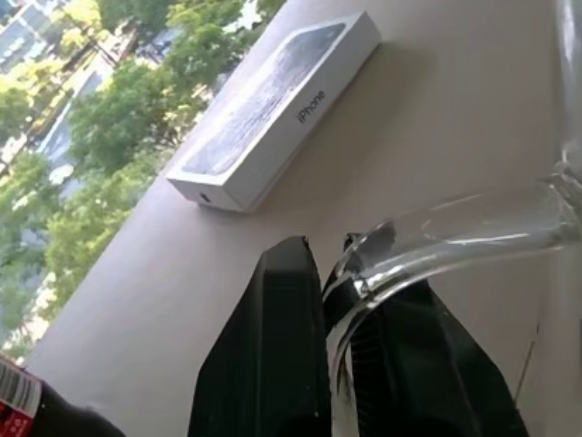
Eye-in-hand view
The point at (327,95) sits 37.4cm from the camera.
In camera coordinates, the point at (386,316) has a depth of 7.2cm.
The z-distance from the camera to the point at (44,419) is 24.5cm.
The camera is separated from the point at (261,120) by 37.1cm.
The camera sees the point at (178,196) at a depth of 44.1cm.
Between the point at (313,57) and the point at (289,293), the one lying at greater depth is the point at (313,57).
